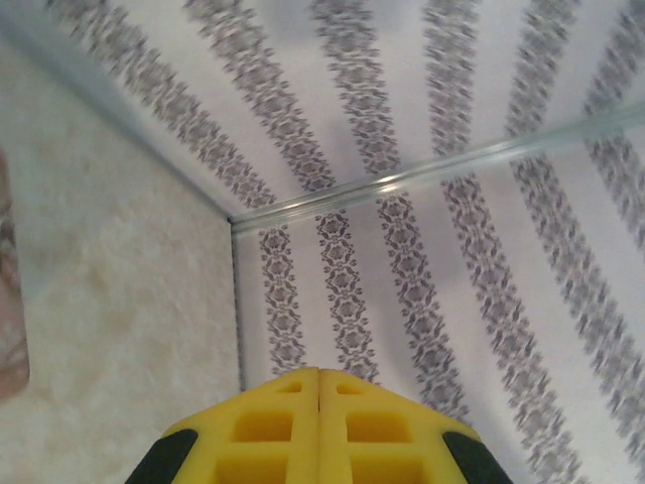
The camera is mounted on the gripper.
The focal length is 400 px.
Give me the depth of the point at (223, 305). Measure in meters. Answer: 0.723m
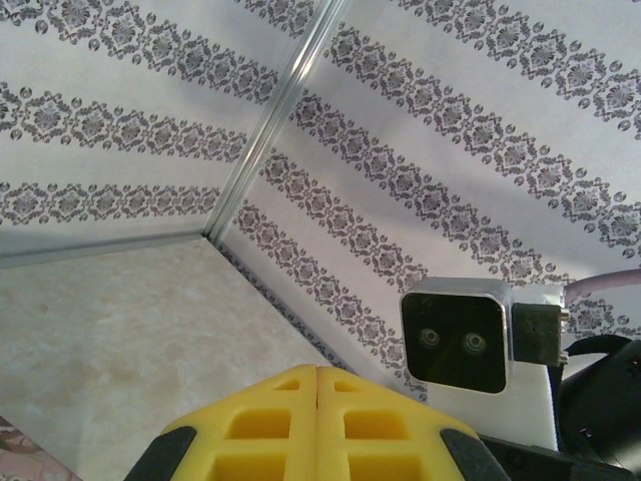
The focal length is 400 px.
Give me the depth of the point at (593, 63). Measure in meters. Answer: 0.554m
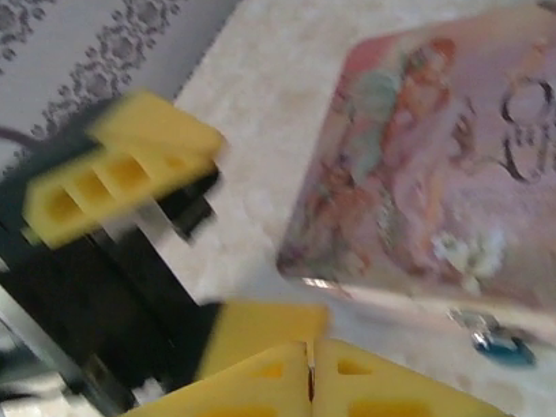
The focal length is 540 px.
Give me the depth of the point at (435, 365). Measure in meters. Answer: 0.325m
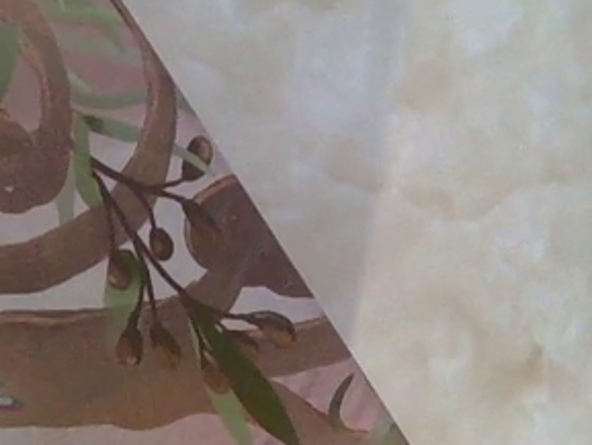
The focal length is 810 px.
Give me the depth of the point at (588, 177). Measure in meters. Answer: 0.256m
